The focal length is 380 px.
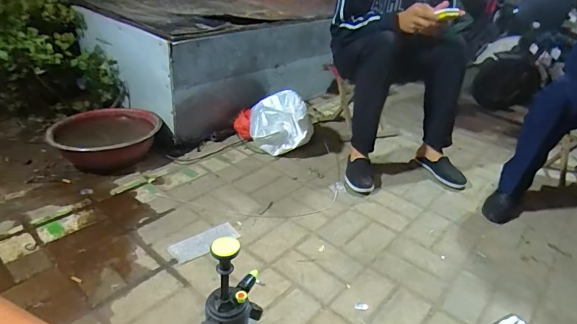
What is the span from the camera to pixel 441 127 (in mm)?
1468

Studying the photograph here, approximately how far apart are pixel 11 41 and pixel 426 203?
1.700 meters

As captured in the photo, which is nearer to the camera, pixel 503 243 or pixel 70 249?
pixel 70 249

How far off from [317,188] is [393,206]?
271 millimetres

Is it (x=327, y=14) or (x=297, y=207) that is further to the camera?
(x=327, y=14)

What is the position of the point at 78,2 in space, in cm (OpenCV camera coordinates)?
(-99.3, -75.7, 179.3)

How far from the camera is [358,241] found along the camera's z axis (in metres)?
1.155

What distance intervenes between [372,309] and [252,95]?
1182 millimetres

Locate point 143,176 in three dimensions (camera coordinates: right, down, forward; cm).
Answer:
(-52.2, 5.3, 136.7)

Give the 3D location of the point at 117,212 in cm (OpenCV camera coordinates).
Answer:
(-54.2, 15.9, 120.5)

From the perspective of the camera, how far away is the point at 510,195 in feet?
4.190

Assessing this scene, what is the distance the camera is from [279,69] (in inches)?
74.34

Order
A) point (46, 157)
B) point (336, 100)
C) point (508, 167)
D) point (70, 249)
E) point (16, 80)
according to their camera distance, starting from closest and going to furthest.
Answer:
point (70, 249)
point (508, 167)
point (46, 157)
point (16, 80)
point (336, 100)

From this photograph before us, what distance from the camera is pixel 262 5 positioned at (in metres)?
2.088

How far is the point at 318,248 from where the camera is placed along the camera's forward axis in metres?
1.110

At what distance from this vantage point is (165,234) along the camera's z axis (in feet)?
3.657

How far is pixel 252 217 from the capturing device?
48.08 inches

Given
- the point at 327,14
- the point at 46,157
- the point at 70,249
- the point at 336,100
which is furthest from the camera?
the point at 336,100

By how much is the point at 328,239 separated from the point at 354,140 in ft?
1.520

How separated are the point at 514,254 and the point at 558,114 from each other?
44.9 centimetres

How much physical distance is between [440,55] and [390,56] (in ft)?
0.582

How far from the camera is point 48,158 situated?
145.5 cm

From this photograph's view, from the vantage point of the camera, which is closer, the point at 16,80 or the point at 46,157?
the point at 46,157
